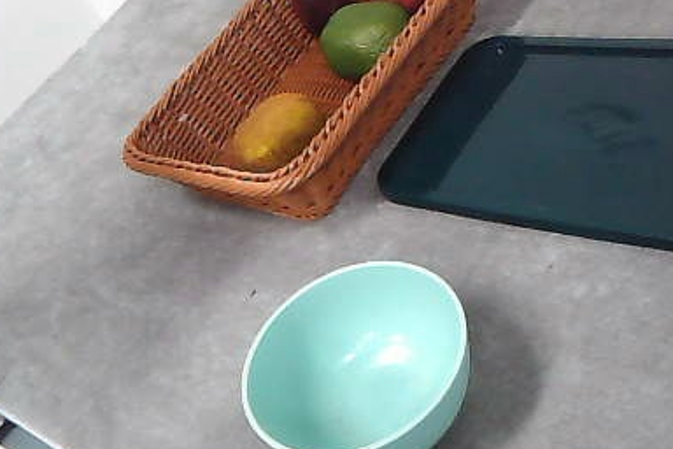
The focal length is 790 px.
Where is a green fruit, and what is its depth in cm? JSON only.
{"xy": [365, 39], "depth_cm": 56.8}
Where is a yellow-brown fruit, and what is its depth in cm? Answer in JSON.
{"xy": [276, 128], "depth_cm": 54.5}
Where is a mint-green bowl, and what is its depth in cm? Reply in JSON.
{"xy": [358, 367], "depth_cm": 44.3}
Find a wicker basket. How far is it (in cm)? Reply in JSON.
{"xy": [247, 86], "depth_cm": 65.4}
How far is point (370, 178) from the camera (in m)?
0.560
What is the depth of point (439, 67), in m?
0.604
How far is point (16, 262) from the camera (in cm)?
67.9
